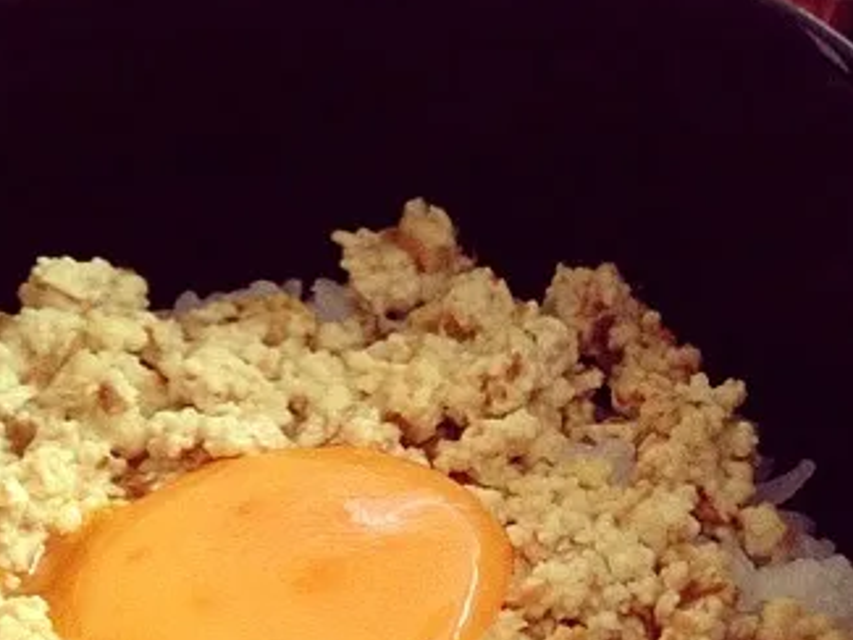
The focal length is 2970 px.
| the raw egg yolk depth estimate | 27.2 centimetres. |
